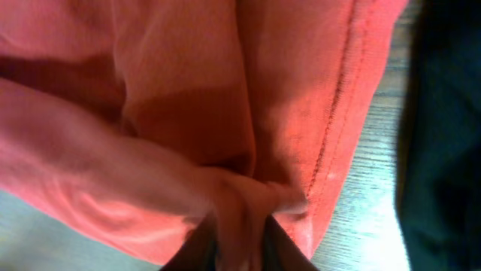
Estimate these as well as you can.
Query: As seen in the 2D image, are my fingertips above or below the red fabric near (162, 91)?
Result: below
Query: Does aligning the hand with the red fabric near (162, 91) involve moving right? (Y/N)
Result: N
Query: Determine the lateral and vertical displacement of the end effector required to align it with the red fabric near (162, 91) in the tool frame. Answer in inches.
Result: left by 1.4 inches, then up by 1.6 inches
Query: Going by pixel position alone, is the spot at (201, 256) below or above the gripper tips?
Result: below
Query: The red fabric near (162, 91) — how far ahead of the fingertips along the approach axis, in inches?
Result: 1.7 inches
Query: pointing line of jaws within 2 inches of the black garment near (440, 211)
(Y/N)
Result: N
